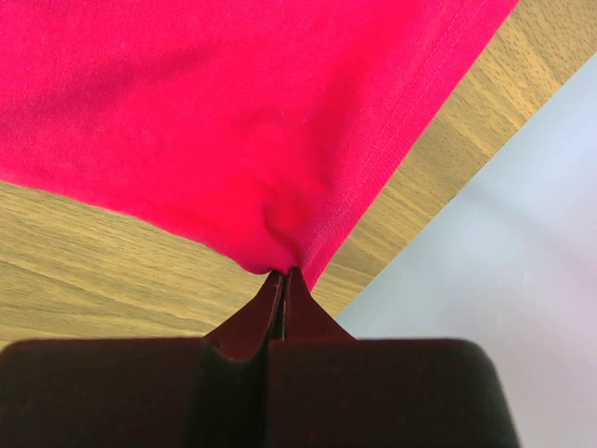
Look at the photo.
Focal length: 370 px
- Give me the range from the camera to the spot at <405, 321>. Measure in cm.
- Approx. 22.9 cm.
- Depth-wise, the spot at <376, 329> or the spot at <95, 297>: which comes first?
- The spot at <95, 297>.
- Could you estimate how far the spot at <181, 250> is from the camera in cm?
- Approx. 16.6 cm.
